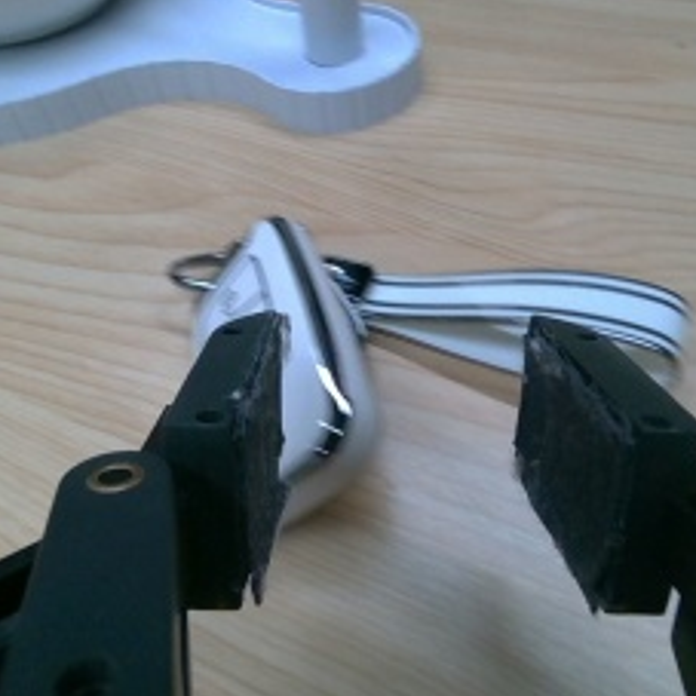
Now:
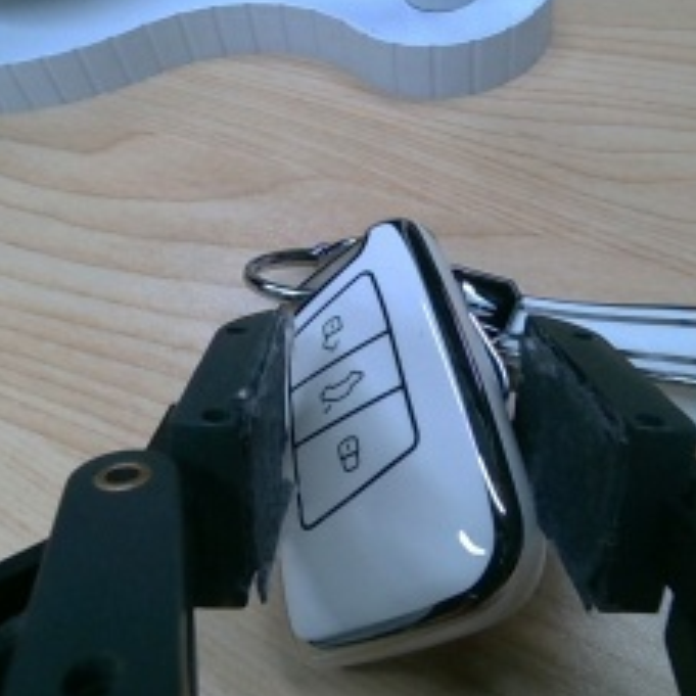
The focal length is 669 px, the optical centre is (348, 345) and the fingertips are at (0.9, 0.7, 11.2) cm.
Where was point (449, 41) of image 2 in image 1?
[337, 89]
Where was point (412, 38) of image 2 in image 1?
[309, 87]
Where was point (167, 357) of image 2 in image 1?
[110, 329]
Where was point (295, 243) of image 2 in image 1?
[213, 244]
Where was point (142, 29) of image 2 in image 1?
[93, 80]
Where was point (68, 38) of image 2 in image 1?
[31, 87]
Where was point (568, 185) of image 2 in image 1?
[425, 195]
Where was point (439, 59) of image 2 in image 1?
[330, 103]
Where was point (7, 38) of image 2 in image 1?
out of view
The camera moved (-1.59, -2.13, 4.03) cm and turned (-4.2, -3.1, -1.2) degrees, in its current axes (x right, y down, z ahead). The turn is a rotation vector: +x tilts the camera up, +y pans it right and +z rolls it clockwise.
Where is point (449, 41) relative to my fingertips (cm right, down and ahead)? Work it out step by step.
Same point in image 1: (337, 89)
Lens distortion: small
With the camera's turn undone = (337, 89) rotated by (4.2, 3.1, 1.2) degrees = (380, 31)
Disparity in x = 380 - 449 = -69 px
Pixels from centre = 380 - 348 = 32 px
Depth = (focal length * move right - pixels from centre * move ahead) / disparity = (669 * (-1.59) - 32 * 4.03) / (-69) = (-1063.71 - 128.96) / (-69) = -1192.67 / (-69) = 17.3 cm
Right of the camera = (x - centre x) * depth / focal length = (449 - 348) * 17.3 / 669 = 2.6 cm
Down from the camera = (y - centre y) * depth / focal length = (41 - 345) * 17.3 / 669 = -7.9 cm
Offset = (right, down, depth) - fingertips = (2.6, -7.9, 17.3) - (0.9, 0.7, 11.2) = (1.7, -8.6, 6.1) cm
If I closed now, would that point be between the fingertips? no
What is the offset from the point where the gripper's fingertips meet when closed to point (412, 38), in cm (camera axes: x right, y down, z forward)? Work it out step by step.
Same point in image 1: (309, 87)
Lens distortion: small
With the camera's turn undone = (309, 87) rotated by (4.2, 3.1, 1.2) degrees = (351, 29)
Disparity in x = 351 - 412 = -61 px
Pixels from centre = 351 - 348 = 3 px
Depth = (focal length * move right - pixels from centre * move ahead) / disparity = (669 * (-1.59) - 3 * 4.03) / (-61) = (-1063.71 - 12.09) / (-61) = -1075.8 / (-61) = 17.6 cm
Right of the camera = (x - centre x) * depth / focal length = (412 - 348) * 17.6 / 669 = 1.7 cm
Down from the camera = (y - centre y) * depth / focal length = (38 - 345) * 17.6 / 669 = -8.1 cm
Offset = (right, down, depth) - fingertips = (1.7, -8.1, 17.6) - (0.9, 0.7, 11.2) = (0.8, -8.8, 6.4) cm
If I closed now, would that point be between the fingertips? no
